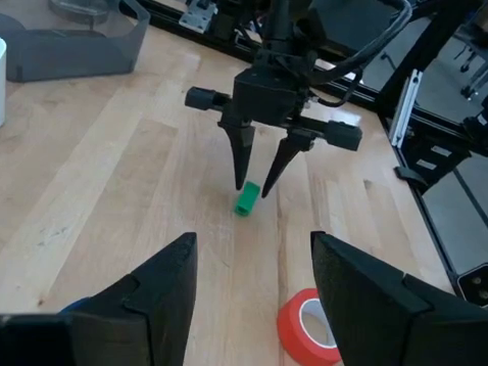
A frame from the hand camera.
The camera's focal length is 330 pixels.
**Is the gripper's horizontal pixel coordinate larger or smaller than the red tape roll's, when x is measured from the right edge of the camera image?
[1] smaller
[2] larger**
[2]

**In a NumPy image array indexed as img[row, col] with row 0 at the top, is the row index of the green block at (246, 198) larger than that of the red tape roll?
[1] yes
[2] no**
[2]

